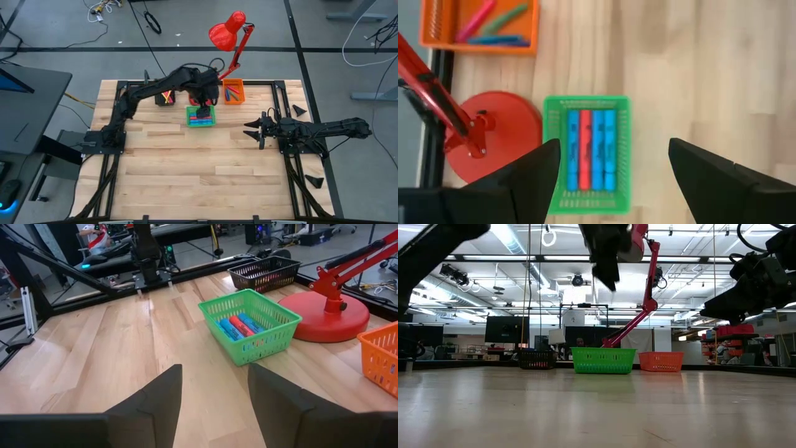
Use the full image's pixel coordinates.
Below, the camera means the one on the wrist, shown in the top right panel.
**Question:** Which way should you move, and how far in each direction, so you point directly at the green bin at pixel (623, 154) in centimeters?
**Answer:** 2.3 cm right, then 9.4 cm down

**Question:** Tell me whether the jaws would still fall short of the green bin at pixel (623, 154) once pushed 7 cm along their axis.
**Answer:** Yep

